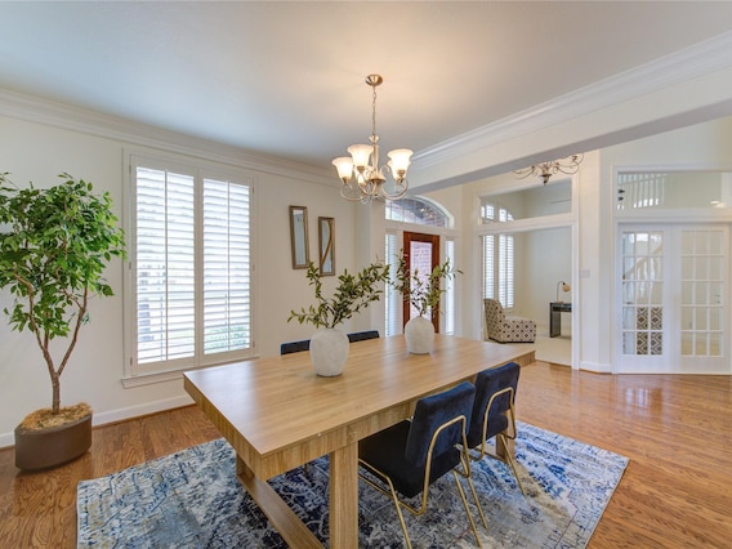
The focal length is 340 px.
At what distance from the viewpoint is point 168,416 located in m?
3.21

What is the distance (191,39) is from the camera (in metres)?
1.96

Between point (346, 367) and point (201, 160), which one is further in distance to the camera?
point (201, 160)

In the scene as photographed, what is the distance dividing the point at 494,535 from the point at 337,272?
3235 millimetres

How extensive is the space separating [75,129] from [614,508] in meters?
4.70

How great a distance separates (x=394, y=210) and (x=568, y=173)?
7.77ft

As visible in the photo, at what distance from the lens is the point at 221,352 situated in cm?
355

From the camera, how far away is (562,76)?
2.23 m

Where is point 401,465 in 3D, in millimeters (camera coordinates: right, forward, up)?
(166, 1530, -875)

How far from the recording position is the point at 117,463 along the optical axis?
2447mm

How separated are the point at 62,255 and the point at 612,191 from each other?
5.65 meters

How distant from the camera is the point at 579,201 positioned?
448 cm

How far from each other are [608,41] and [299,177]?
314 centimetres

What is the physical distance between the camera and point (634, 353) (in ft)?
14.0

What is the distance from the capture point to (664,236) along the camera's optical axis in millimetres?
4200

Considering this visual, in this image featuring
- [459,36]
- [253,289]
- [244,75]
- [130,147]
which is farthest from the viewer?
[253,289]

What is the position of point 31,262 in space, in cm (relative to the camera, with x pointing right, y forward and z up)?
(-220, 231, 8)

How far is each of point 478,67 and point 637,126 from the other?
46.4 inches

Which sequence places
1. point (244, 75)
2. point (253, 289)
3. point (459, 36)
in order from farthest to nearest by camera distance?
1. point (253, 289)
2. point (244, 75)
3. point (459, 36)

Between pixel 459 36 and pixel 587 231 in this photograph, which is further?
pixel 587 231

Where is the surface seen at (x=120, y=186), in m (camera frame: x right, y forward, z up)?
(-2.16, 3.06, 0.78)

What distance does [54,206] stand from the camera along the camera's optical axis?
2.32 metres

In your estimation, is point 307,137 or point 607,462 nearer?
point 607,462
